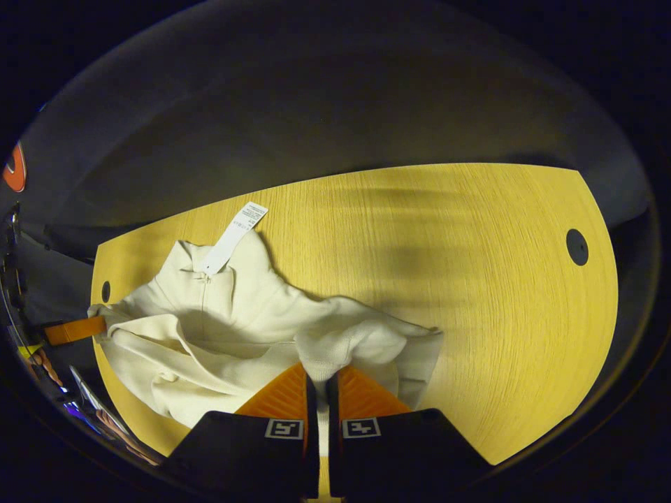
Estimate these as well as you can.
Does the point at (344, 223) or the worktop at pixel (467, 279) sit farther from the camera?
point at (344, 223)
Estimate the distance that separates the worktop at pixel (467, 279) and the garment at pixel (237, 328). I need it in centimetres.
27.2
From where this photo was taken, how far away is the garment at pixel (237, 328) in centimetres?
23.2
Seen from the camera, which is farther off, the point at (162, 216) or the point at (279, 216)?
point at (162, 216)
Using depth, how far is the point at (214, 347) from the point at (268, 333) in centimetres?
7.9
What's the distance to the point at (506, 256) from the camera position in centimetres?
21.6
